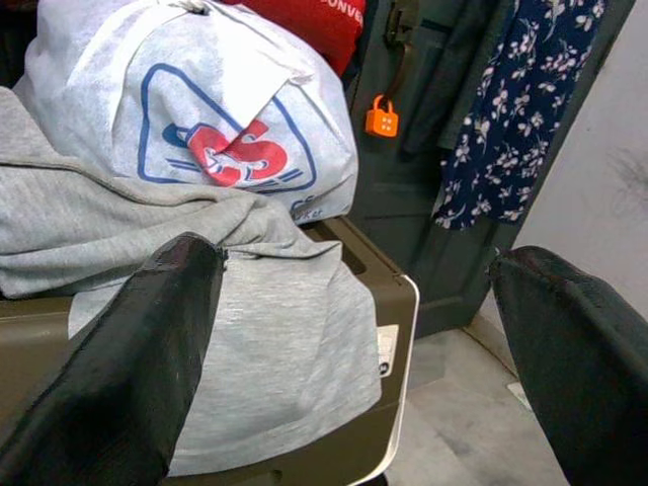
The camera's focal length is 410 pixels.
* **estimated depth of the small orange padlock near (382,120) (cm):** 79.6
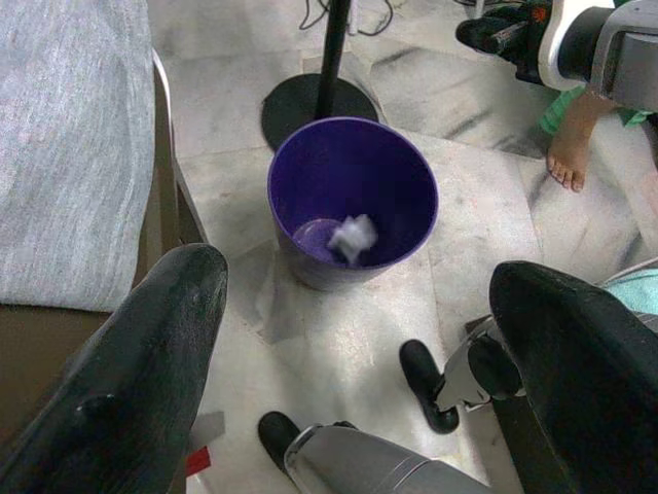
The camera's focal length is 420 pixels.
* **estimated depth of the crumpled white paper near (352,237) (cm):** 85.0
